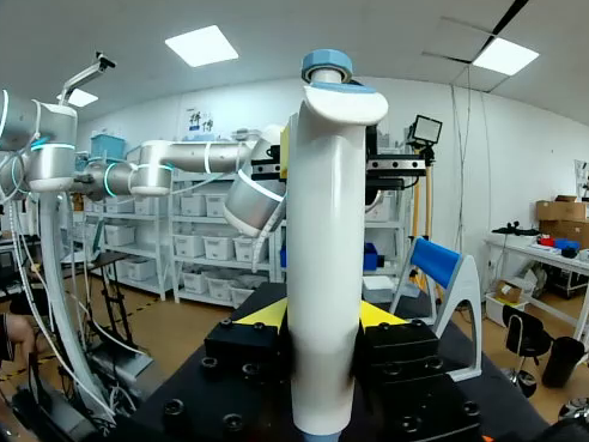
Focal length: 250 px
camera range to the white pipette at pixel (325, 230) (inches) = 3.5
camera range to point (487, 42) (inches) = 53.2
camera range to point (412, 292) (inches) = 32.6
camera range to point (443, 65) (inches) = 77.5
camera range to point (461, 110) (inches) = 92.5
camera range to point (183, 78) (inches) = 101.7
